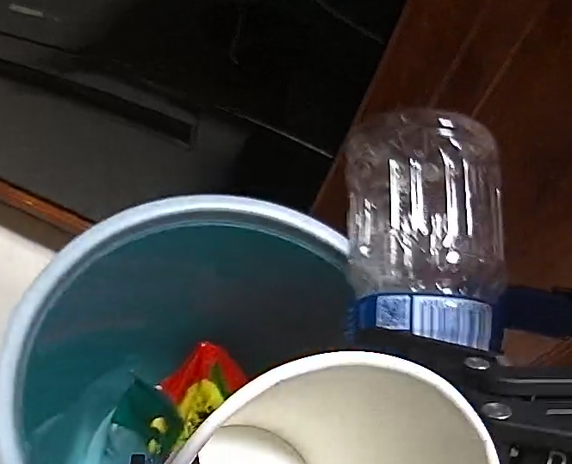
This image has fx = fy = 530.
Guess how far point (530, 157) is from the lens. Report lengths in inches. A rough figure will do. Just the number.
14
For this image, determine the depth of point (172, 300). Report lengths in inches. A rough figure will do. Just the number.
14
Is point (139, 278) nearer than 9 inches to the camera or not?
nope
Say the depth of point (162, 433). Report lengths in inches. A rough figure will do. Just the number.
14
Kindly provide the distance between point (530, 157) and point (65, 103). Report lengths in inches. A rough figure will do. Just the number.
17
checking depth order, point (65, 103) or point (467, 6) nearer the camera?
point (467, 6)
How far does point (541, 16) lie from the point of view of this shot (inches)? A rough figure will do. Just the number.
11
How long would a straight line from point (467, 6) to point (139, 278) be (inches)? A rough figure will do. Just the number.
11
